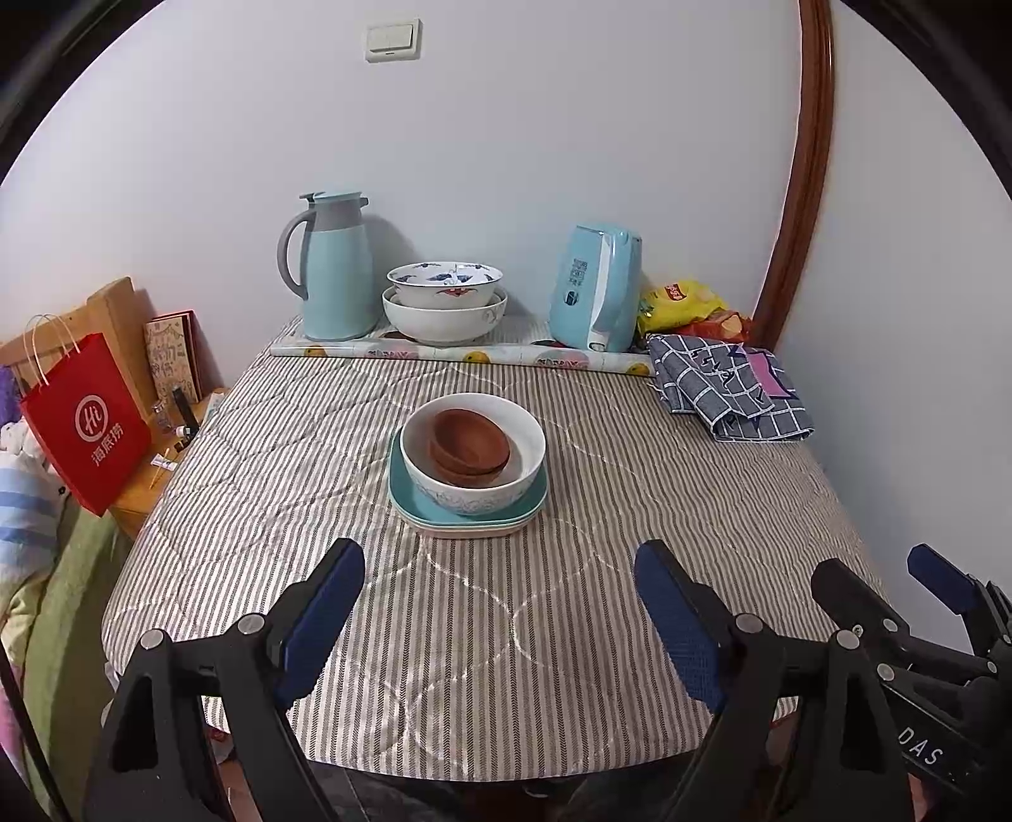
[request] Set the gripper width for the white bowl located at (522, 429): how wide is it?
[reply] 11.8 centimetres
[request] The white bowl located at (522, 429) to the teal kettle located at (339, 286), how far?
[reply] 38.7 centimetres
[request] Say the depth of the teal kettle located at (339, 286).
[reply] 52.6 centimetres
